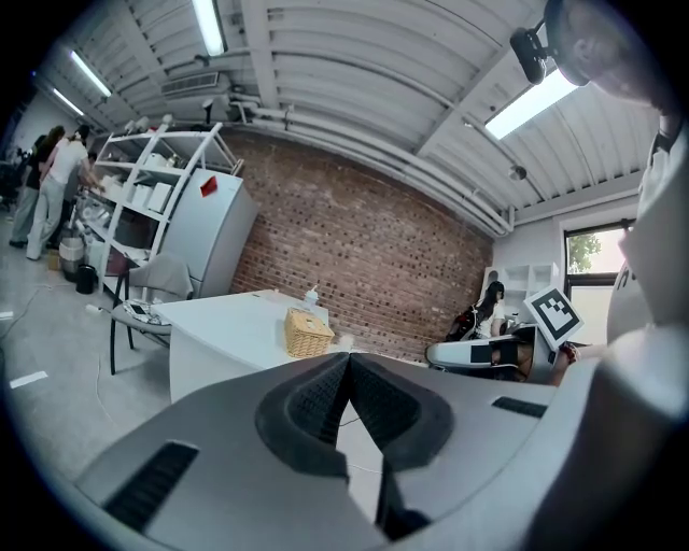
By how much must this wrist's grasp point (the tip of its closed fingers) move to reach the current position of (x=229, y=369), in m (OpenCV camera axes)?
(-0.320, 0.205, 0.234)

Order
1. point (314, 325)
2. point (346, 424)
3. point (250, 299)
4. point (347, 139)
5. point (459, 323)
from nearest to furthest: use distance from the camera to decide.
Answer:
point (314, 325), point (250, 299), point (346, 424), point (459, 323), point (347, 139)

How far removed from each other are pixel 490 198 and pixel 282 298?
3.082 meters

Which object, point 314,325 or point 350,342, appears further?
point 350,342

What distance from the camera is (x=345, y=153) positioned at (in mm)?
1772

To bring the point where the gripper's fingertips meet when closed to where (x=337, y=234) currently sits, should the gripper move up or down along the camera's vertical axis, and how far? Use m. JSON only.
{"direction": "up", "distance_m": 0.487}

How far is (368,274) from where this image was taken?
1.807 meters

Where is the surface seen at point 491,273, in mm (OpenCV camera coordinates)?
(2141, 7, 1947)

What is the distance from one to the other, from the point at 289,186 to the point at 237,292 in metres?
1.300

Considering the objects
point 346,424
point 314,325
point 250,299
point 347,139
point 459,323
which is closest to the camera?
point 314,325

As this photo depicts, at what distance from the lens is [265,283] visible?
5.252 feet

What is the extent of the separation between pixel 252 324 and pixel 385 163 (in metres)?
2.096

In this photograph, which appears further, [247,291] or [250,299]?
[247,291]

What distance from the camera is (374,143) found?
4.709ft

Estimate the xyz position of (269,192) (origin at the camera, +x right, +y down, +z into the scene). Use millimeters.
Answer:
(-868, -922, 1633)

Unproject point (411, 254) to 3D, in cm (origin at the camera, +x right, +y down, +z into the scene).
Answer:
(80.1, -23.4, 191.9)

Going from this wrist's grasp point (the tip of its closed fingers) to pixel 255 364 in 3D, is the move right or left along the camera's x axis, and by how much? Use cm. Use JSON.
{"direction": "left", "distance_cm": 24.5}

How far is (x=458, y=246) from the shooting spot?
207.4 cm

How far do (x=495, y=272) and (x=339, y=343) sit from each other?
2.391 metres

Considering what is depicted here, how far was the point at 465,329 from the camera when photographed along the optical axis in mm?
1303

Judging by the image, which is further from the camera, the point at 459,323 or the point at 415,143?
the point at 415,143

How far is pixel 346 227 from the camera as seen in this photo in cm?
177.9

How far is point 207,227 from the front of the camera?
3.212 feet

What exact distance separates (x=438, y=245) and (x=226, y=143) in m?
3.174

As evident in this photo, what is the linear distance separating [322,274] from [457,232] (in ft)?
6.547

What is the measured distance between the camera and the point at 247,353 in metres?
0.390

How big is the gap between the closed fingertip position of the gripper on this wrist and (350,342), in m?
1.784
